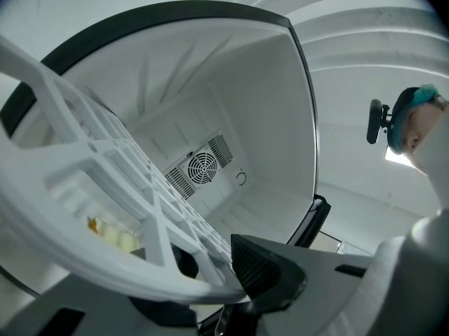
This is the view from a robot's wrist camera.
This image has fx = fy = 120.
Looking at the round fan vent, how wide is it? Answer: 8.2 cm
